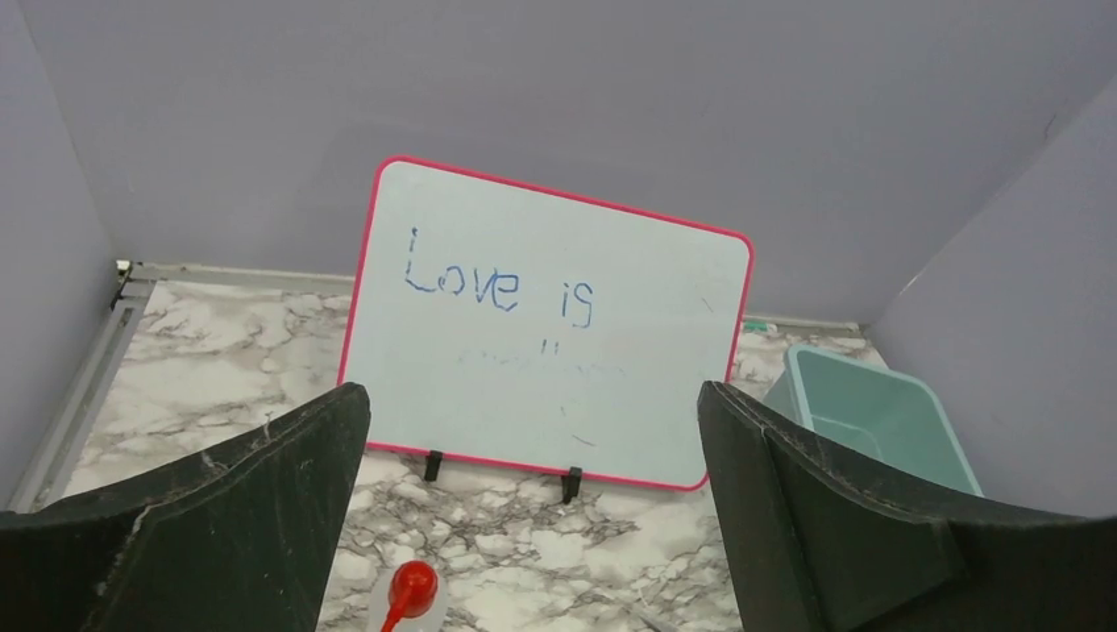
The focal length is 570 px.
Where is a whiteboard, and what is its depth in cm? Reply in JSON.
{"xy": [548, 308], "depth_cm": 61.1}
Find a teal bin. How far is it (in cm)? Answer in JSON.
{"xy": [851, 400], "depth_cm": 75.7}
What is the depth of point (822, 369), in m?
0.721
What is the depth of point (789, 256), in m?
0.893
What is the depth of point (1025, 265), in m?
0.819
